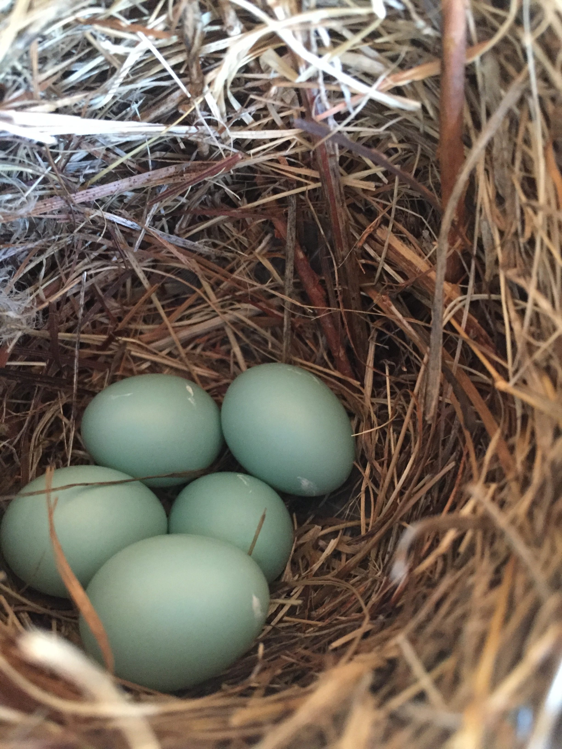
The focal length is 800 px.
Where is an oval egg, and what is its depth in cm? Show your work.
Position in the image: (178, 609)
Edges: (80, 633), (266, 586)
Size in pixels = √((266 − 80)² + (633 − 586)²) = 192 px
Real size ≈ 2.1 cm
Distance = focal length × real size ÷ size in pixels = 800 × 2.1 ÷ 192 = 8.8 cm
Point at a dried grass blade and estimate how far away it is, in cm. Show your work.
Position in the image: (443, 238)
Edges: (428, 418), (521, 70)
Size in pixels = √((521 − 428)² + (418 − 70)²) = 360 px
Real size ≈ 4.0 cm
Distance = focal length × real size ÷ size in pixels = 800 × 4.0 ÷ 360 = 8.9 cm
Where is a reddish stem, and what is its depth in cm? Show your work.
Position in the image: (318, 302)
Edges: (280, 218), (351, 378)
Size in pixels = √((351 − 280)² + (378 − 218)²) = 175 px
Real size ≈ 2.6 cm
Distance = focal length × real size ÷ size in pixels = 800 × 2.6 ÷ 175 = 11.9 cm
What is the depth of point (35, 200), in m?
0.106
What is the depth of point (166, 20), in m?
0.097
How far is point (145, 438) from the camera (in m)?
0.107
